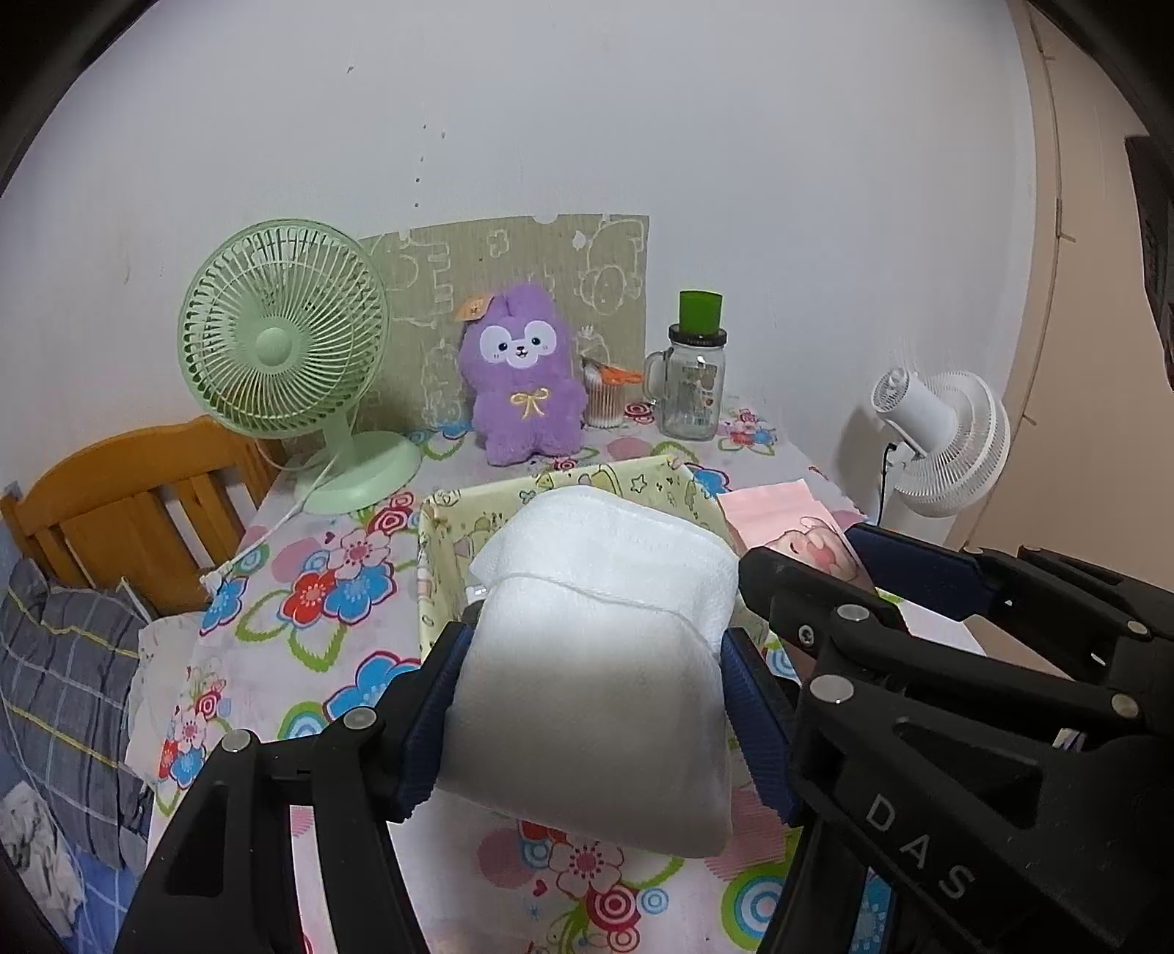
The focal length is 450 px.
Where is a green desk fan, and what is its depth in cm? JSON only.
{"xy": [283, 319], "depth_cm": 28.7}
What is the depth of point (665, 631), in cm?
10.1
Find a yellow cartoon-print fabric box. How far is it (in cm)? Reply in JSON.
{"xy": [458, 521], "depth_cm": 31.3}
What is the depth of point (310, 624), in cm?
32.6
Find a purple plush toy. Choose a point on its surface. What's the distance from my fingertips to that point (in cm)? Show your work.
Where the fingertips would meet: at (590, 630), depth ≈ 13.1 cm
Purple plush toy: at (515, 352), depth ≈ 49.0 cm
Ahead = object depth − fingertip depth = 49.0 − 13.1 = 35.9 cm
Right of the fingertips ≈ -8.7 cm
Down from the fingertips ≈ -21.9 cm
Total distance = √(ahead² + right² + down²) = √(35.9² + (-8.7)² + (-21.9)²) = 42.9 cm
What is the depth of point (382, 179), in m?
0.398
